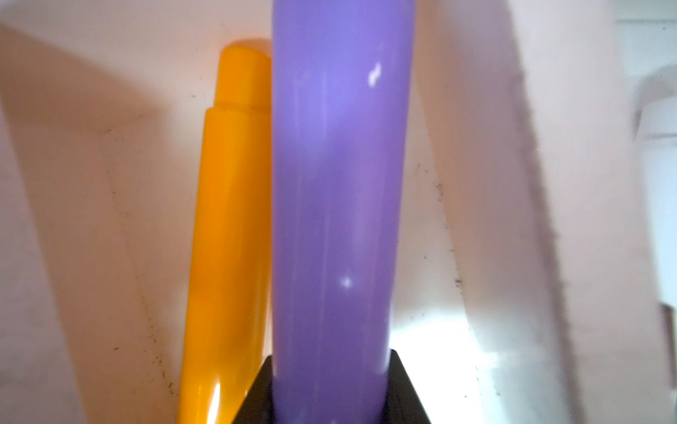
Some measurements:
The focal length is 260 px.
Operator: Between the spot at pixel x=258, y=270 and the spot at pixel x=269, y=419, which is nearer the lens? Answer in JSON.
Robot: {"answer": "spot at pixel x=269, y=419"}
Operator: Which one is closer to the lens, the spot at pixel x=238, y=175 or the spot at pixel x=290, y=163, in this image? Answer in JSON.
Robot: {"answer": "spot at pixel x=290, y=163"}
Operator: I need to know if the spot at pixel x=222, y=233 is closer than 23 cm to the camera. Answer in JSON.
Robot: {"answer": true}
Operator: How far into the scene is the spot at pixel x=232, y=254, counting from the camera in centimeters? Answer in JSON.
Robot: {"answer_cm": 10.0}
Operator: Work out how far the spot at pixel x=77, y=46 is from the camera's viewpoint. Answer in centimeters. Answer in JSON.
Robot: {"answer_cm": 7.4}
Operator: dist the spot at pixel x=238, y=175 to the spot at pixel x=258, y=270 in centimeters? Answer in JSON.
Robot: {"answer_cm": 3.6}
